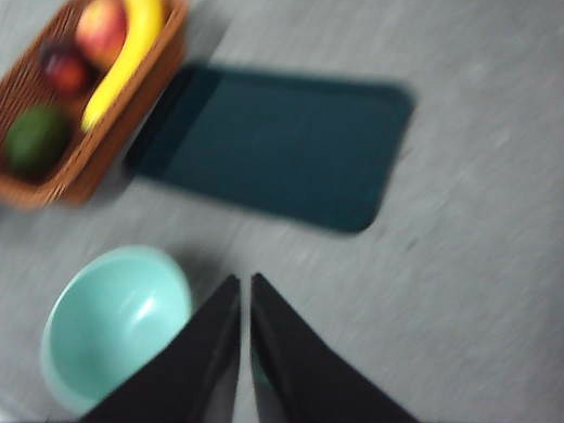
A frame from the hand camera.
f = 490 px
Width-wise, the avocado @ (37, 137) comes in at 3.2 in.
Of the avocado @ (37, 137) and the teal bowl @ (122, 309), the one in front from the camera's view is the teal bowl.
